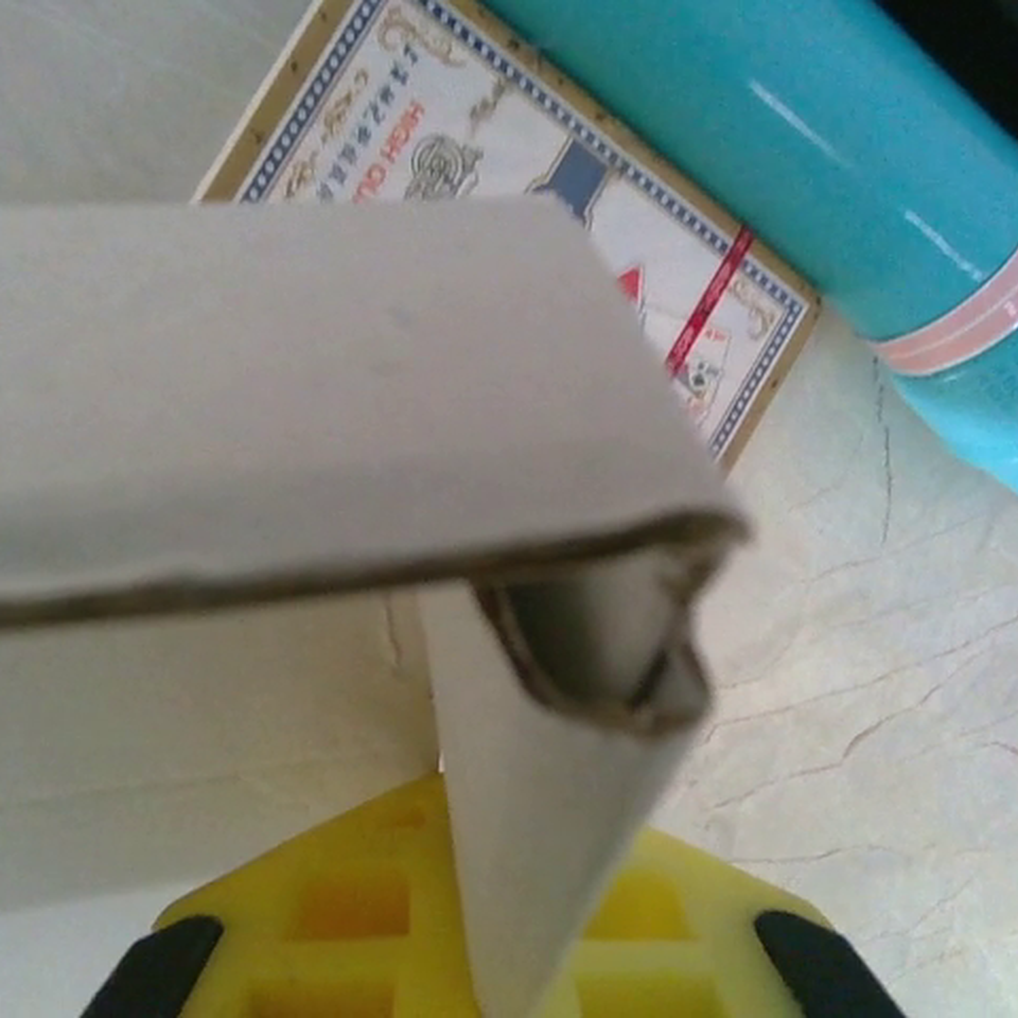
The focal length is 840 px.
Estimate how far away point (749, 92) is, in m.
0.113
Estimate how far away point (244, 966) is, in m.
0.058
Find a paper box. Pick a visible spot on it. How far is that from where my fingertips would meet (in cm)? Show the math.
Where the fingertips would meet: at (484, 826), depth ≈ 9.3 cm
Paper box: at (393, 100), depth ≈ 11.1 cm
Ahead = object depth − fingertip depth = 11.1 − 9.3 = 1.8 cm
Right of the fingertips ≈ -1.2 cm
Down from the fingertips ≈ -9.0 cm
Total distance = √(ahead² + right² + down²) = √(1.8² + (-1.2)² + (-9.0)²) = 9.3 cm
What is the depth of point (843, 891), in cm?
18.2
